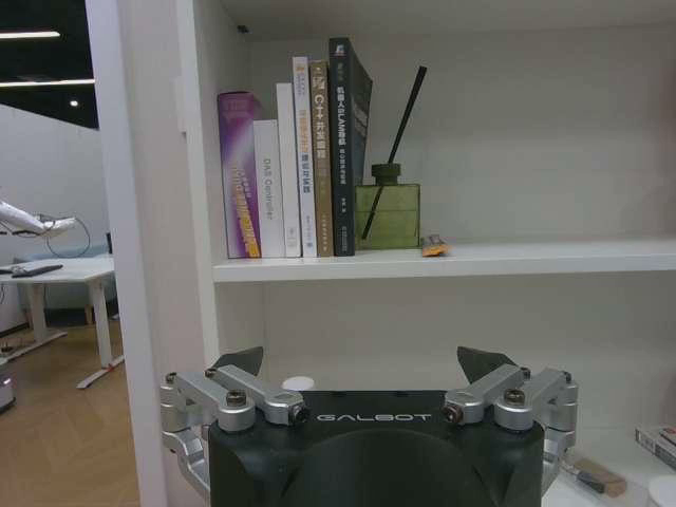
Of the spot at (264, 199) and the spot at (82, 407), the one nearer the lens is the spot at (264, 199).
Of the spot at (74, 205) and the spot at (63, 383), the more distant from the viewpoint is the spot at (74, 205).
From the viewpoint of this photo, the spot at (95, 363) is 3.11 metres away.
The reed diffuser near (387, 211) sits 0.57 metres from the camera.
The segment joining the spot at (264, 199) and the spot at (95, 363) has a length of 3.24 metres.
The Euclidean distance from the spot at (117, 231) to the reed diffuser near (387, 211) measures 0.47 metres.
